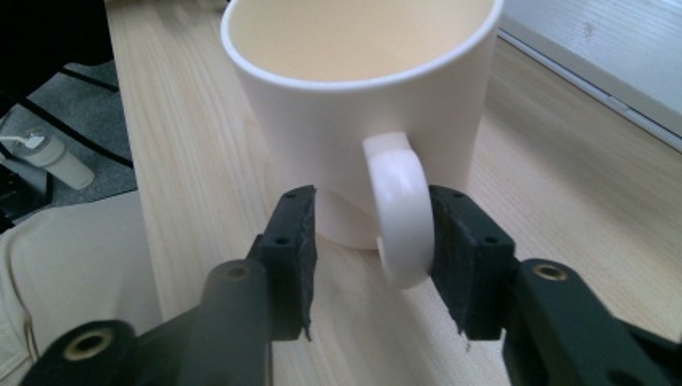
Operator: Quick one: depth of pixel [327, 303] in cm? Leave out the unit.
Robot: 14.2
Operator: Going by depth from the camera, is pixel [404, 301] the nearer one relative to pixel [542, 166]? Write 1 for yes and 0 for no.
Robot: 1
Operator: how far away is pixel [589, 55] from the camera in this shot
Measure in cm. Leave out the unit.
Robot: 17.8
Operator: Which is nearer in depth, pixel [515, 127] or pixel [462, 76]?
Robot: pixel [462, 76]
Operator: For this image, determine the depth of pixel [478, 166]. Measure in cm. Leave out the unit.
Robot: 16.8
